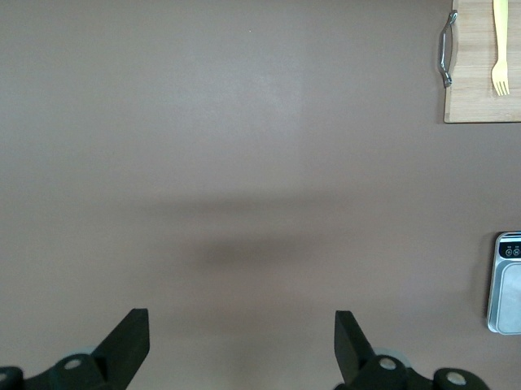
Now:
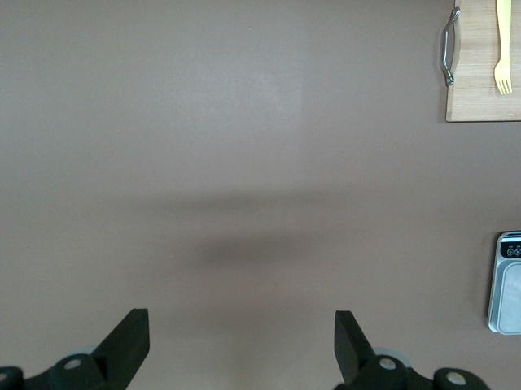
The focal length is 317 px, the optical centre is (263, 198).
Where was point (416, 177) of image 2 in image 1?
[415, 178]
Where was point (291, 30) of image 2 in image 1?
[290, 32]
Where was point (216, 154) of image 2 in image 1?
[216, 155]
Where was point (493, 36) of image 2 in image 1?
[490, 39]
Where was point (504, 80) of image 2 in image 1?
[501, 81]
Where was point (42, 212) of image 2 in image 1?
[43, 213]
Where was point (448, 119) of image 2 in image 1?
[446, 120]
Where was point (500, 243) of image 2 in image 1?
[498, 243]
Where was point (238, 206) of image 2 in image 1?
[238, 207]
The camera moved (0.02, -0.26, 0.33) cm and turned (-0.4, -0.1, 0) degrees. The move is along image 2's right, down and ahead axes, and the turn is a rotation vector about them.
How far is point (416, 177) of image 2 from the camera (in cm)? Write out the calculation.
Match in image 1: (415, 178)
Lens distortion: small
With the camera's turn undone = (415, 178) rotated by (0.4, 0.1, 0) degrees = (416, 176)
Shift in y = 176 - 177 = -1 px, too small to triangulate
Estimated depth ≈ 55.6 cm
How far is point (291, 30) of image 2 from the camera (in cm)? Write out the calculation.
Match in image 1: (290, 32)
Lens distortion: small
With the camera's turn undone = (290, 32) rotated by (0.4, 0.1, 0) degrees = (291, 29)
Shift in y = 29 - 30 = -1 px, too small to triangulate
Estimated depth ≈ 49.8 cm
